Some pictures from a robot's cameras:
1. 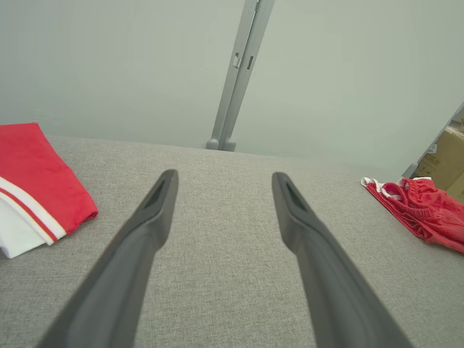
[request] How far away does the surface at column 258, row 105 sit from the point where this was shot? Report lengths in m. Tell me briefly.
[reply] 0.746 m, roughly.
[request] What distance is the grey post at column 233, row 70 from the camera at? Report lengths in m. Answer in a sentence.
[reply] I'd say 0.643 m.
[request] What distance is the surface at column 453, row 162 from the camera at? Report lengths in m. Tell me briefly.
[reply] 1.006 m, roughly.
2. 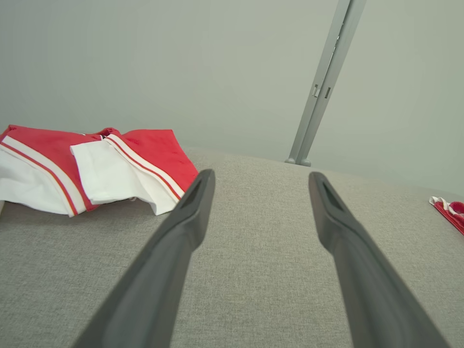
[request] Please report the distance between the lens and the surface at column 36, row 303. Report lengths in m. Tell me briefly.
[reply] 0.179 m.
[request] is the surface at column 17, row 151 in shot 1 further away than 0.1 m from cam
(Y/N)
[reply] Y
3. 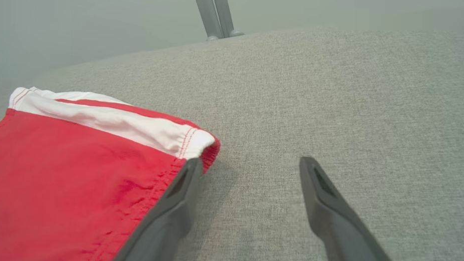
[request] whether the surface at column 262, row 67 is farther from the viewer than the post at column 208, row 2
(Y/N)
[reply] N
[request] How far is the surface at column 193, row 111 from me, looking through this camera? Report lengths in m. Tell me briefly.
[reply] Somewhere near 0.223 m.
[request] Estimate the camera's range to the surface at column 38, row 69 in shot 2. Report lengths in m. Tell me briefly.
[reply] About 0.597 m from the camera.
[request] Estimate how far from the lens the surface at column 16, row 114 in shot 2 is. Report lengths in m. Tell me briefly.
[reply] 0.649 m.
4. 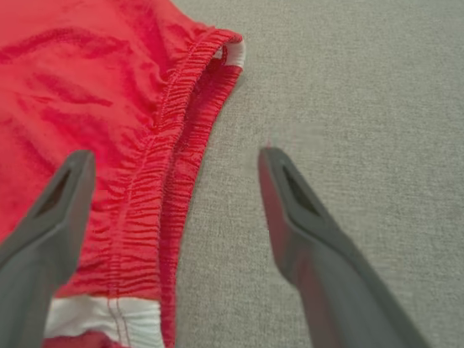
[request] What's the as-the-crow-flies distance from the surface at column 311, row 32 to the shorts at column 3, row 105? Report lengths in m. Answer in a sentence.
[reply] My estimate is 0.219 m.
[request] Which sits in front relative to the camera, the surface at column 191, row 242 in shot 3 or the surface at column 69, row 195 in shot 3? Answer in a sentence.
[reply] I'd say the surface at column 191, row 242 in shot 3.
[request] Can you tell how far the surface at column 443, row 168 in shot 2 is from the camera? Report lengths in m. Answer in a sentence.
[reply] That's 0.829 m.
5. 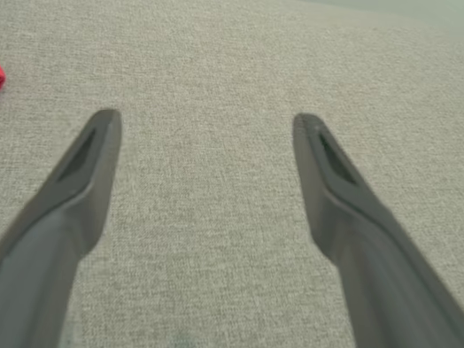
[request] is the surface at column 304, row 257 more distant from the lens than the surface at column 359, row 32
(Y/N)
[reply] N
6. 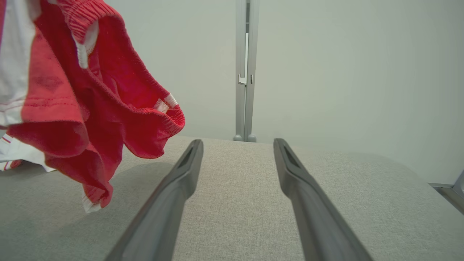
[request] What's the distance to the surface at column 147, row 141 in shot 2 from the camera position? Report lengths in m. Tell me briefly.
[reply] 0.341 m, roughly.
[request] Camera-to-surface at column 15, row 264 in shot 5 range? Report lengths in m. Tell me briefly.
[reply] Estimated at 0.069 m.
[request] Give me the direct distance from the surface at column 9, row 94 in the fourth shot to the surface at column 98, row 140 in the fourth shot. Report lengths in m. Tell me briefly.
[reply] 0.076 m
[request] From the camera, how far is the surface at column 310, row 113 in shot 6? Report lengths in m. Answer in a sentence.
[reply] It's 0.689 m away.
